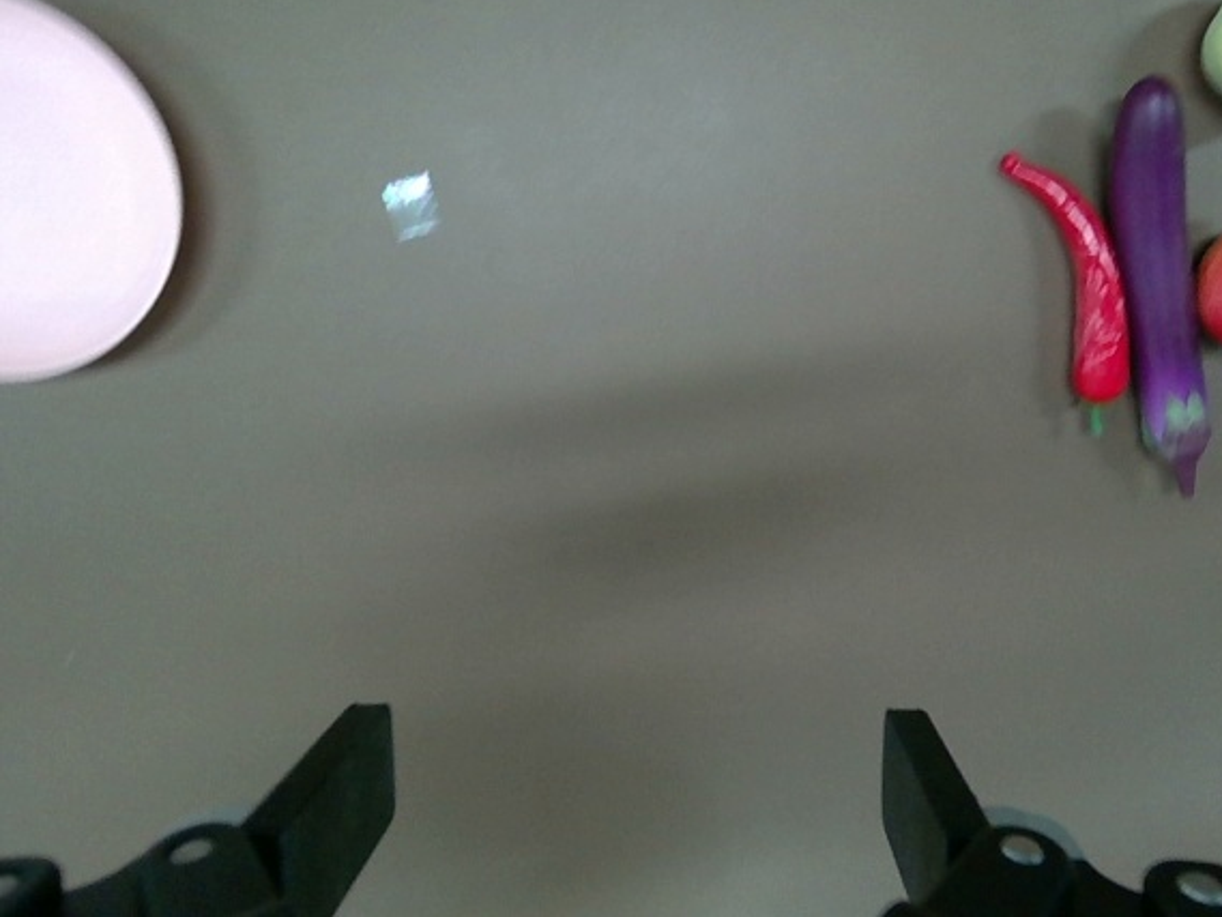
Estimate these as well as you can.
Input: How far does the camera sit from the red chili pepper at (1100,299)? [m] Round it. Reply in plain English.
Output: The red chili pepper at (1100,299) appears at a camera distance of 0.49 m.
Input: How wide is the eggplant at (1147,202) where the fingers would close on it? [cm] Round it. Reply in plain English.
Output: Measured across, the eggplant at (1147,202) comes to 4 cm.
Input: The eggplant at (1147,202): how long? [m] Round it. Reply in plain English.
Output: In real life, the eggplant at (1147,202) is about 0.24 m long.
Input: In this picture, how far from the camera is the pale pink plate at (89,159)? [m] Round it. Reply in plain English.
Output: Along the camera's viewing axis, the pale pink plate at (89,159) is 0.45 m out.
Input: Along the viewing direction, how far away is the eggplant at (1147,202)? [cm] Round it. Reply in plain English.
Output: In this image, the depth of the eggplant at (1147,202) is roughly 47 cm.
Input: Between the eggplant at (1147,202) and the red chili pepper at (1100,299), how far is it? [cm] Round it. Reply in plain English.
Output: The real-world distance between the red chili pepper at (1100,299) and the eggplant at (1147,202) is approximately 6 cm.
